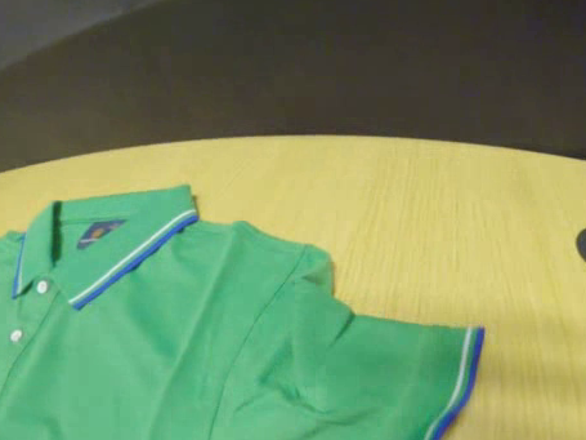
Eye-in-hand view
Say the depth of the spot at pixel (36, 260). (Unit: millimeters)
279 mm.
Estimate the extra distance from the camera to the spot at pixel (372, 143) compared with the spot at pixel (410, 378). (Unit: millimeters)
207 mm.
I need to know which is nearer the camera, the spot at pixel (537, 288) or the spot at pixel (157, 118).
The spot at pixel (537, 288).
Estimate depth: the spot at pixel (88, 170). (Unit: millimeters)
430 mm.
